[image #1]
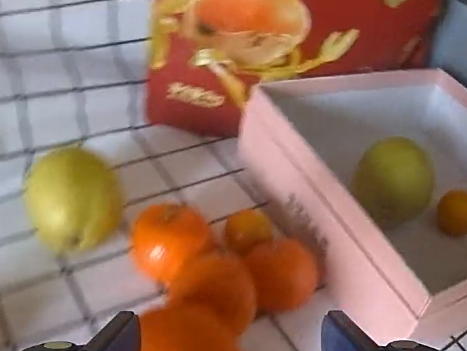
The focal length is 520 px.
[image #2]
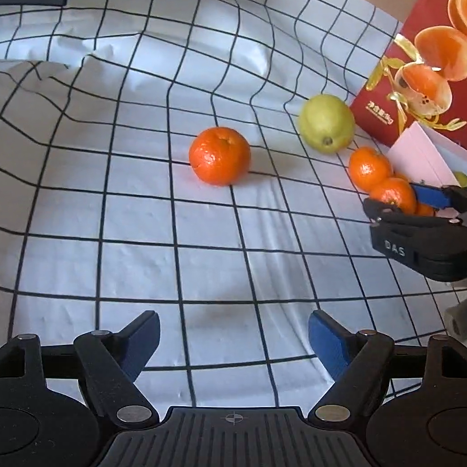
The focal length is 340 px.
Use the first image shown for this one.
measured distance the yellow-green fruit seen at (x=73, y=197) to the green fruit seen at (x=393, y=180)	7.9 inches.
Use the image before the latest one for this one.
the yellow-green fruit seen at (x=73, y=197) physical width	2.2 inches.
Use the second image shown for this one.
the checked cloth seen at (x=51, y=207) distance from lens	7.5 inches.
